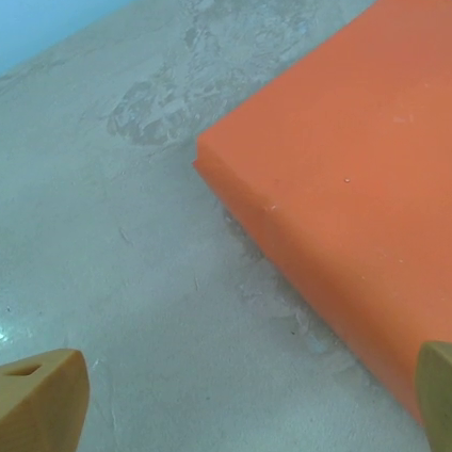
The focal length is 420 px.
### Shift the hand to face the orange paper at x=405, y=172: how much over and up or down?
67 millimeters right and 10 millimeters up should do it.

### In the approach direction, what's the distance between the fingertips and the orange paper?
97 millimeters in the pointing direction.

